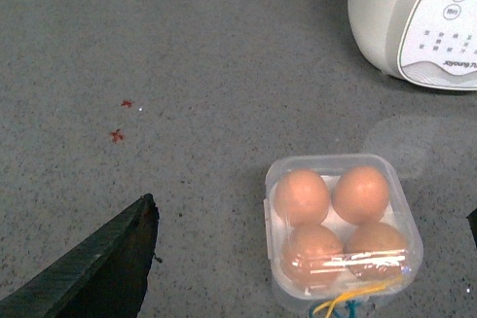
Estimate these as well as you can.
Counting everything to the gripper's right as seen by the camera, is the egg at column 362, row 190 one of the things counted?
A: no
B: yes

B

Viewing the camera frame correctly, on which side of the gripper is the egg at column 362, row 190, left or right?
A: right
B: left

A

